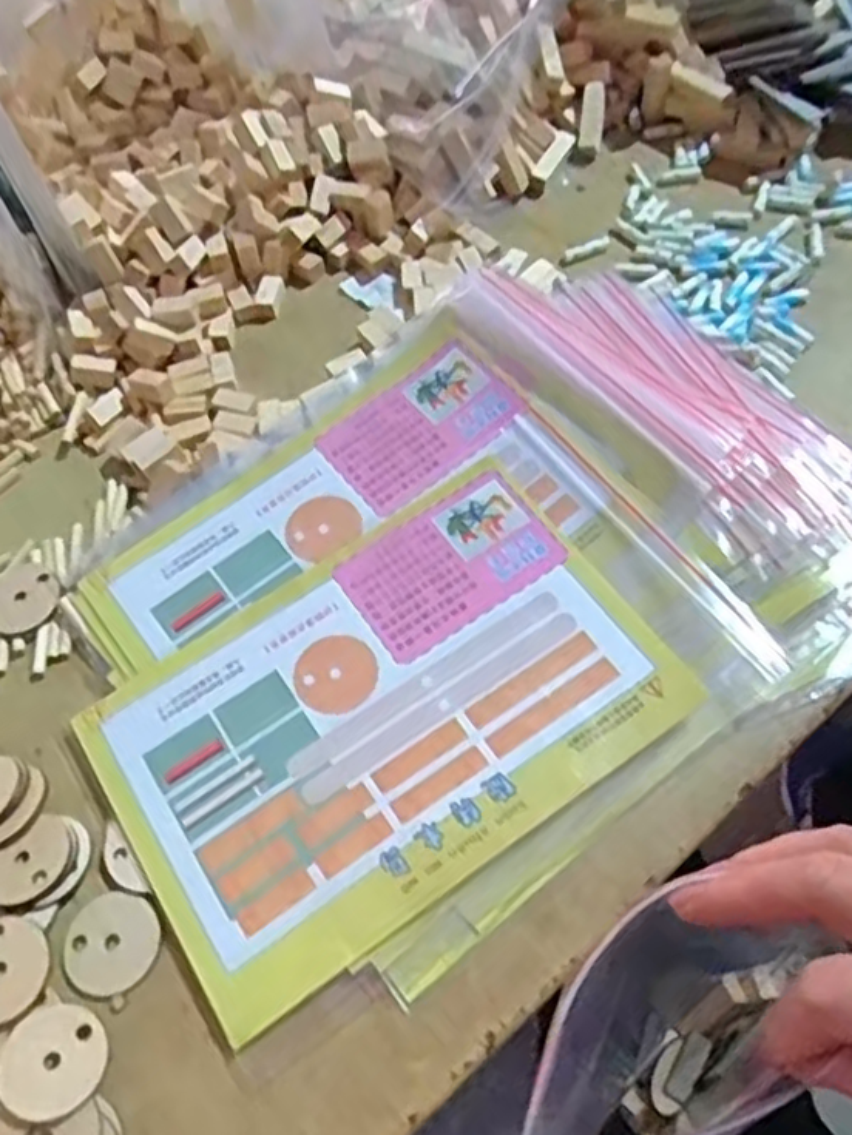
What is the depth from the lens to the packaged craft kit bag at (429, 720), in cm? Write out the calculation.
Edge pixels: (150, 885), (603, 573)
True size across the view ~ 21.9 cm
Size in pixels = sqrt((603 - 150)**2 + (885 - 573)**2) = 550 px
Focal length ~ 890 px
Distance = focal length * true size / size in pixels = 890 * 21.9 / 550 = 35.4 cm
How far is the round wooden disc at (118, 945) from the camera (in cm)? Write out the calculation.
Edge pixels: (110, 891), (110, 999)
True size across the view ~ 3.9 cm
Size in pixels = 999 - 891 = 108 px
Distance = focal length * true size / size in pixels = 890 * 3.9 / 108 = 32.1 cm
